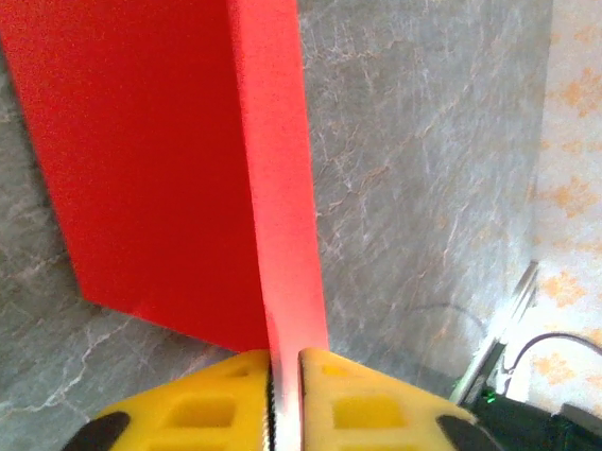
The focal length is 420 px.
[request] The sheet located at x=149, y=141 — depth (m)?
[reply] 0.080 meters
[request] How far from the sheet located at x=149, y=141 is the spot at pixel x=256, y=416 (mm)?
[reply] 54 millimeters
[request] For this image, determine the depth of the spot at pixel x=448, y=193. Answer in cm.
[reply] 29.2 centimeters
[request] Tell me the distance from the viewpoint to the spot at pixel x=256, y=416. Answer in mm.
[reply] 65 millimeters
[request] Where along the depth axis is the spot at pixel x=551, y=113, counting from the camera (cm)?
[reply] 57.6 centimeters
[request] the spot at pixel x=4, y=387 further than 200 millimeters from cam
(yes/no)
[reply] no
